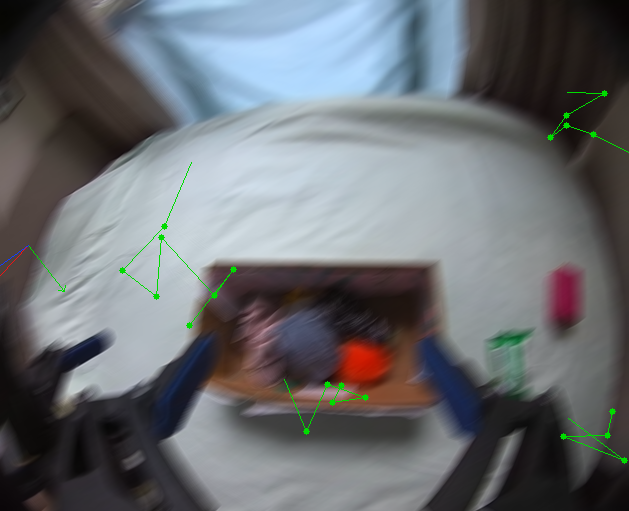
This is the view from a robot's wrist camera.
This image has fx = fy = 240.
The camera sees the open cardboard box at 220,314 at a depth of 0.34 m.
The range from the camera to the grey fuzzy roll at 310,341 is 0.26 m.
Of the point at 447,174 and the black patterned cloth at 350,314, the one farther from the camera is the point at 447,174.
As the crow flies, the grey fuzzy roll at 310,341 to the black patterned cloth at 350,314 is 0.07 m.
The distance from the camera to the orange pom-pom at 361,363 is 0.27 m.
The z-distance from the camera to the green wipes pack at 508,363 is 0.23 m.
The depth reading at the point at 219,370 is 0.31 m.
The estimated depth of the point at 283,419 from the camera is 0.30 m.
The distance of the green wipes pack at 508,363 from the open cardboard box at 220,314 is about 0.43 m.
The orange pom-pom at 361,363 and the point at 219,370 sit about 0.20 m from each other.
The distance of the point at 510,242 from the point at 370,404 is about 0.35 m.
